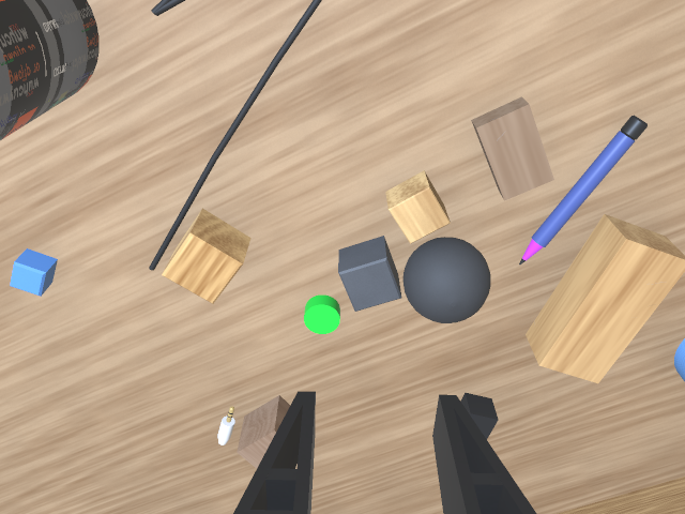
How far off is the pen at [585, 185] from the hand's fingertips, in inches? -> Approximately 9.8 in
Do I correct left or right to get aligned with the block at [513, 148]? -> Right
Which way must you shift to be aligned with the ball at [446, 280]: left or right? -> Right
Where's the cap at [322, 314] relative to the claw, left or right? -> Left
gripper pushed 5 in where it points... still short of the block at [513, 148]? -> Yes
